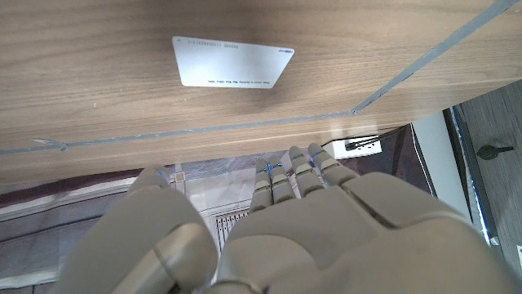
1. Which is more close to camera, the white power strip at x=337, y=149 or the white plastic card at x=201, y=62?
the white plastic card
